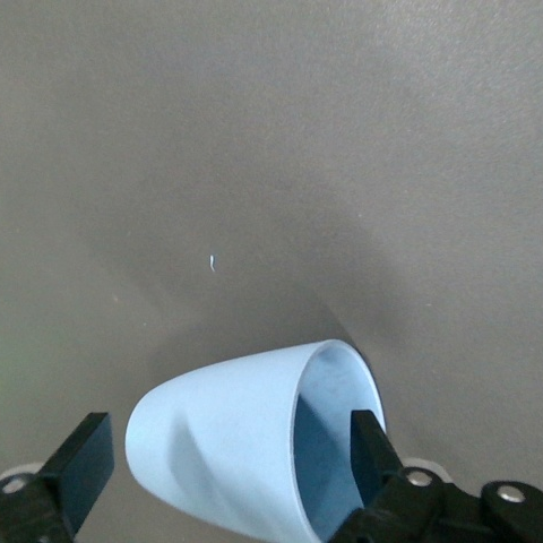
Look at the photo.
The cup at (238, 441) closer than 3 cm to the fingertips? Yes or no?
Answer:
Yes
